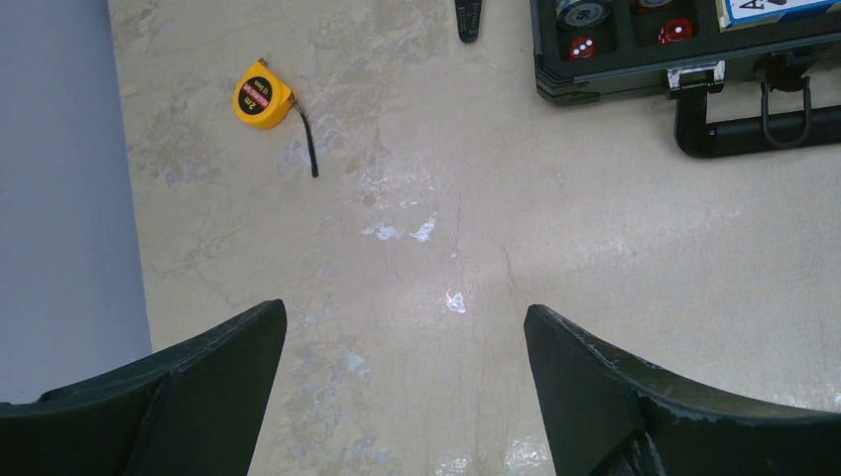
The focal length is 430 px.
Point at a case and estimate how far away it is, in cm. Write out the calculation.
Position in the image: (766, 54)
Edges: (537, 78), (807, 78)
Span in the image = 807 − 537 = 270 px
Real span ≈ 18.0 cm
Depth = focal length × real span / span in the image = 430 × 18.0 / 270 = 28.7 cm
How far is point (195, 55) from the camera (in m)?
0.478
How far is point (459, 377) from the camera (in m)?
0.367
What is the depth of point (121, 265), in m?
0.468
